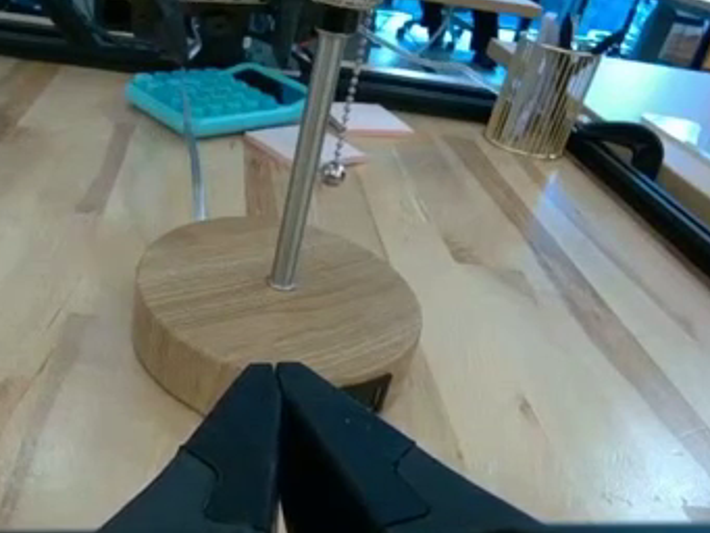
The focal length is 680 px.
Okay, the spot at (554, 242) versus the spot at (7, 332): which one's closer to the camera? Answer: The spot at (7, 332)
Depth estimate for the spot at (75, 98), please. Answer: 600 mm
how much deeper in the frame is the spot at (71, 84) than the spot at (511, 459) Answer: 309 mm
Is the spot at (525, 173) at less than 1000 mm from the camera? Answer: Yes
Where along the depth axis is the spot at (565, 192), counting from the camera? Answer: 651 mm
I want to know how far the spot at (511, 459) is from the spot at (554, 242). Answer: 260 mm
Could you work out the distance between the spot at (75, 98) and the spot at (7, 332)? Answer: 360 mm
